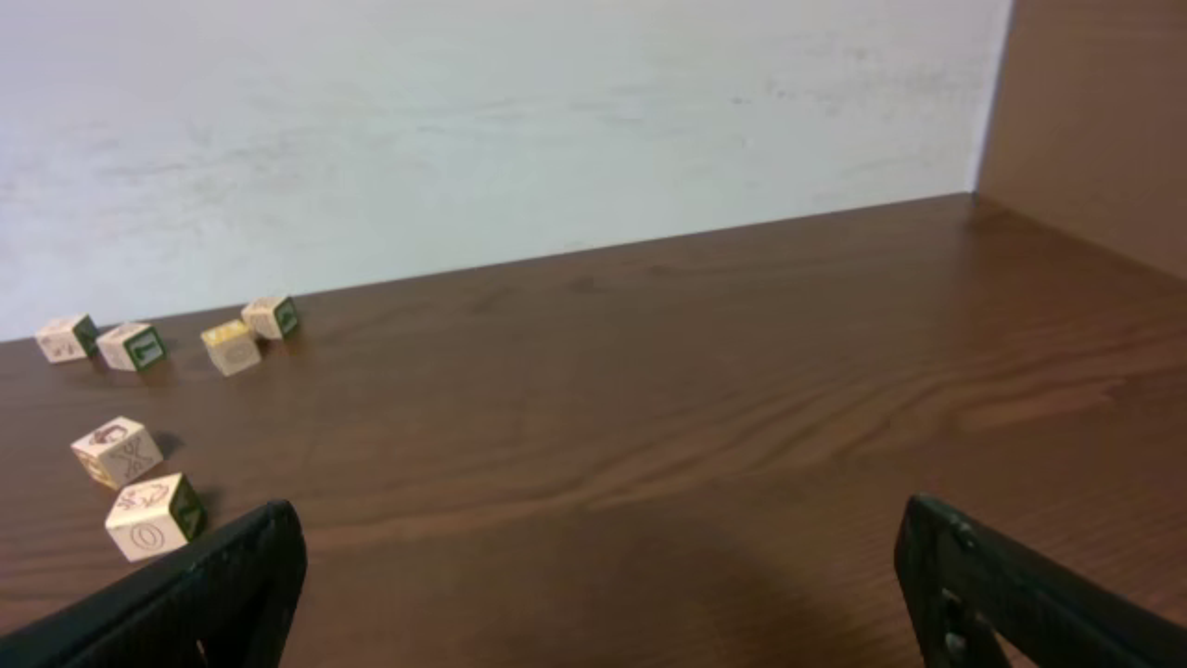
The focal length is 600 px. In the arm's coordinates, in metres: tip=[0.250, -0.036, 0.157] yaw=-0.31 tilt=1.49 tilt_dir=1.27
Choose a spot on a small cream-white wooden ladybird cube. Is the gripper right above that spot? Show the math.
Small cream-white wooden ladybird cube: at (158, 516)
Where the gripper would land: below the image
Offset right in the image ≈ -0.243 m
Offset up in the image ≈ 0.157 m
Image right, in the arm's axes = (cos(yaw), sin(yaw)) = (cos(-0.31), sin(-0.31)) = (0.952, -0.305)
Image up, in the arm's axes = (-sin(yaw), cos(yaw)) = (0.305, 0.952)
Move = offset right * image right + offset up * image up = -0.243 * (0.952, -0.305) + 0.157 * (0.305, 0.952) = (-0.183, 0.224) m
Goal = tip + move = (0.250, -0.036) + (-0.183, 0.224) = (0.067, 0.188) m
Distance to move = sqrt((-0.183)^2 + 0.224^2) = 0.289 m
Lined up (within 0.02 m)? 0.289 >= 0.02, so no
